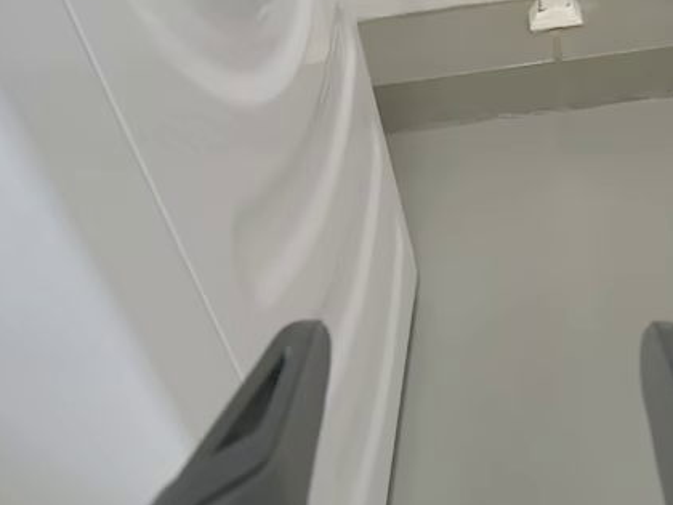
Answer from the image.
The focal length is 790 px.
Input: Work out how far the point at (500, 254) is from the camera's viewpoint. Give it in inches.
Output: Approximately 33.3 in.
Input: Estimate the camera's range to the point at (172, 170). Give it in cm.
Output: 33.4 cm, roughly.
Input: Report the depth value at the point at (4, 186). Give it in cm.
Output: Estimated at 26.0 cm.
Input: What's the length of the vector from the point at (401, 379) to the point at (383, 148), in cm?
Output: Approximately 21.4 cm.
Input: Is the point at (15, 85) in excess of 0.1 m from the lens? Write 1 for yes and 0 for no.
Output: 1
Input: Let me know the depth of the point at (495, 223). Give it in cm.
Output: Roughly 89.3 cm.
